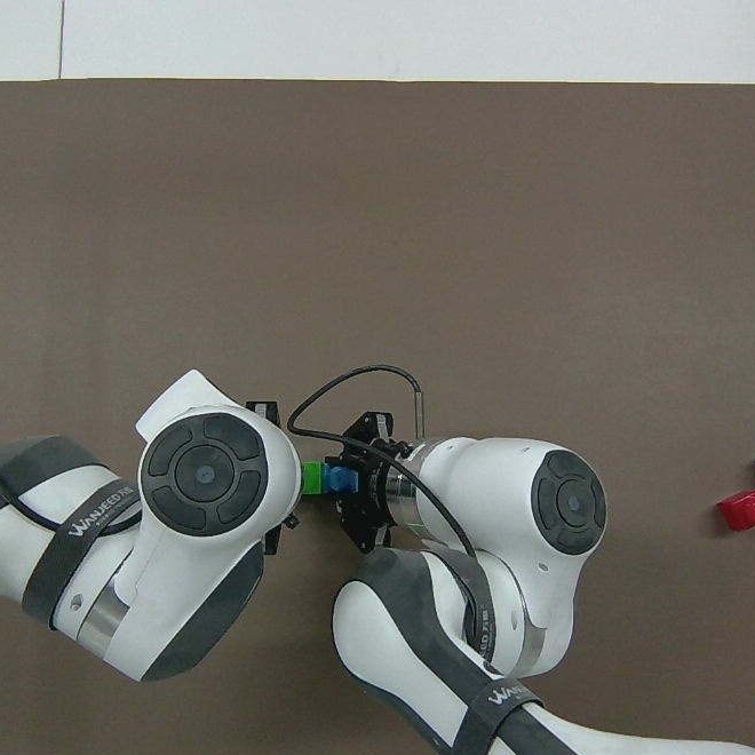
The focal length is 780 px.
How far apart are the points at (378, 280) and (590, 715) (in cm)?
51.8
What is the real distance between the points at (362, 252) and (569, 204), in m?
0.240
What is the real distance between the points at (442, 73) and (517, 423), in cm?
41.3
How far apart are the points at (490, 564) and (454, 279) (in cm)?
41.6
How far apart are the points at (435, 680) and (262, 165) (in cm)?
63.5
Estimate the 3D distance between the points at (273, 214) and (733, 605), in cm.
66.0
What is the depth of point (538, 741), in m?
0.414
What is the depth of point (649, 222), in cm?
88.2
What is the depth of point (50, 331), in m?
0.862
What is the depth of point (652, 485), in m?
0.847
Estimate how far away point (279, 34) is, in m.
0.910
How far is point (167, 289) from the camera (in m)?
0.878
